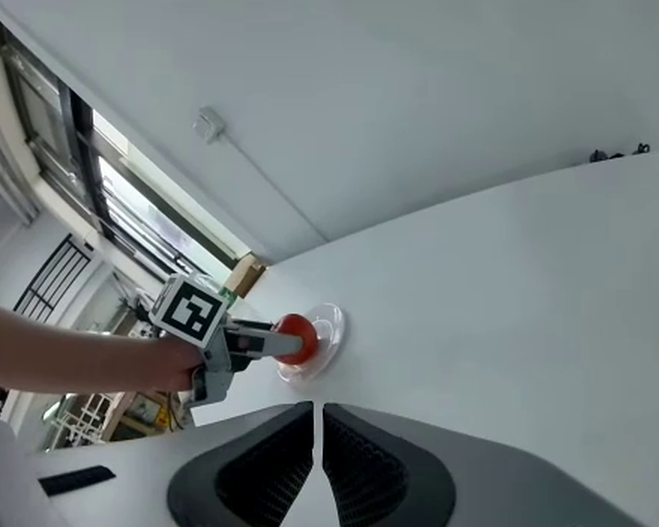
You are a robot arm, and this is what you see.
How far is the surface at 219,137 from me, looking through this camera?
23.9 in or so.

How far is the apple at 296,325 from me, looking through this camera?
12.6 in or so.

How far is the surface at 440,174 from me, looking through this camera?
18.4 in or so.

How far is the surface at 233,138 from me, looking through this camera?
23.6 in or so.

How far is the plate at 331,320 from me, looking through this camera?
14.7 in or so.

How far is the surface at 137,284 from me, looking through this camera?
113.0 in or so.

